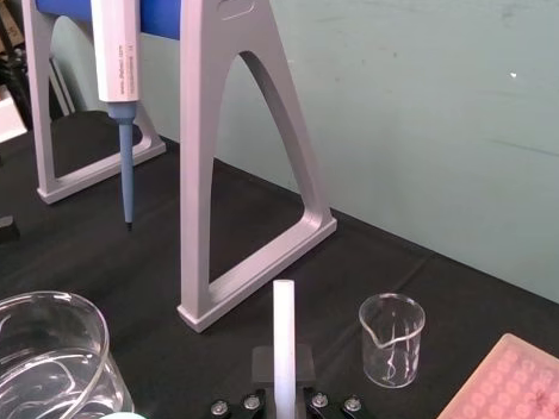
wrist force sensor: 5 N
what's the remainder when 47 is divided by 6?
The remainder is 5, since 6 times 7 is 42.

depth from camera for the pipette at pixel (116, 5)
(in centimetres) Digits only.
29.4

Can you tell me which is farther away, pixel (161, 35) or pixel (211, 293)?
pixel (211, 293)

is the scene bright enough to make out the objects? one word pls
Yes

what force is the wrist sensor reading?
5 N

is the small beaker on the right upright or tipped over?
The small beaker is standing upright.

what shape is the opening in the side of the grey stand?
Roughly triangular with rounded corners

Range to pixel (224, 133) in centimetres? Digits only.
101.3

